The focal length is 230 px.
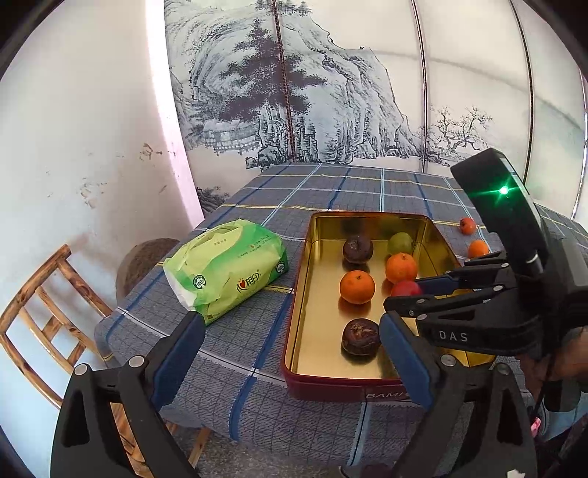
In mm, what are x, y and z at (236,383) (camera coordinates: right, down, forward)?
(-50, 120, 175)

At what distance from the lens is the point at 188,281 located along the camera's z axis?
22.7 cm

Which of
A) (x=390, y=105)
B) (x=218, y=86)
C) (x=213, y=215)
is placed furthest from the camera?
(x=218, y=86)

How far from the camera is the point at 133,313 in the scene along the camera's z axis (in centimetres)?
24.7

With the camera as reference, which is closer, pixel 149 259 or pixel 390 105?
pixel 390 105

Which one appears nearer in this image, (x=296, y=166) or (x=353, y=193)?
(x=353, y=193)

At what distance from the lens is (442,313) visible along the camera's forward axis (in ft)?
0.377

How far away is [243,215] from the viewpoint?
449 mm

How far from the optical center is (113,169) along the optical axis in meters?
0.612

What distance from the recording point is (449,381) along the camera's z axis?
0.171ft

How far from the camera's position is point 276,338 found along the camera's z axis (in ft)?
0.699

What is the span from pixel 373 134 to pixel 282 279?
0.670m

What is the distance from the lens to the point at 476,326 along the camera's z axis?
0.081m

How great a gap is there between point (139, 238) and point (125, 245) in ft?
0.249

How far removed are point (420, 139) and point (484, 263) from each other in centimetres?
71.2

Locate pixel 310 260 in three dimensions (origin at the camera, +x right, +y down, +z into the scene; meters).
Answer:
(0.023, 0.014, 0.297)

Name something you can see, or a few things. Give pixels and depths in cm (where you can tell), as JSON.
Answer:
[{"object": "wooden chair", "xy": [48, 324]}, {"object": "green tissue pack", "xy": [228, 268], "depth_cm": 23.2}]

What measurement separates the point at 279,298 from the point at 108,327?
24.9 cm
